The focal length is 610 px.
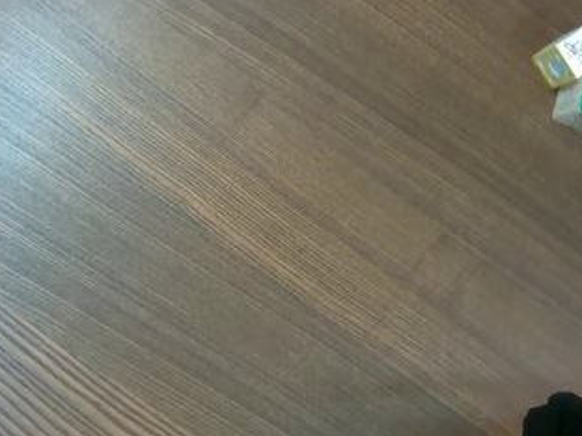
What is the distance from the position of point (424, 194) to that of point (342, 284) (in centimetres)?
9.2

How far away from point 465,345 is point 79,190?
0.979 ft

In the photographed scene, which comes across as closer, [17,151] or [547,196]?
[17,151]

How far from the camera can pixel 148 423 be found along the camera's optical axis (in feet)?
1.317

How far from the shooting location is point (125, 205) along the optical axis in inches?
16.06

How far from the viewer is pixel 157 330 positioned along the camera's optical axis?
1.335 feet

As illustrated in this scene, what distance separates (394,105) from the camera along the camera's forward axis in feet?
1.501

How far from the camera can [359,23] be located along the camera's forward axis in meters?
0.456

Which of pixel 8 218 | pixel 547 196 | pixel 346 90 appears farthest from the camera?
pixel 547 196

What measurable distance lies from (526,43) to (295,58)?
0.188 metres

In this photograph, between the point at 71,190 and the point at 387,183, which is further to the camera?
the point at 387,183

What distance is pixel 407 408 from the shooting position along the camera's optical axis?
442mm

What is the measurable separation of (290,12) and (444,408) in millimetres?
311

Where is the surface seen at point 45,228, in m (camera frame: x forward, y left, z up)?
(0.395, 0.165, -0.007)

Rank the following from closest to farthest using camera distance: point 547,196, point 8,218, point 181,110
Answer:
1. point 8,218
2. point 181,110
3. point 547,196

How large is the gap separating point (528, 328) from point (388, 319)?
0.364ft

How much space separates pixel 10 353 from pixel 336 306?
0.224 m

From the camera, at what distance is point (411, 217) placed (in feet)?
1.489

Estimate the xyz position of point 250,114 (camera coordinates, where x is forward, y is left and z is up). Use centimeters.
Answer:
(43.2, 2.9, 7.4)

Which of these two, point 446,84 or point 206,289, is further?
point 446,84

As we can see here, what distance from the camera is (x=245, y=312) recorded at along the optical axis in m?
0.421

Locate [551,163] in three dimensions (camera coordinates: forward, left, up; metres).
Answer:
(0.483, -0.200, 0.043)

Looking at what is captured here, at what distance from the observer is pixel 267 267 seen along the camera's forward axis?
1.400 feet
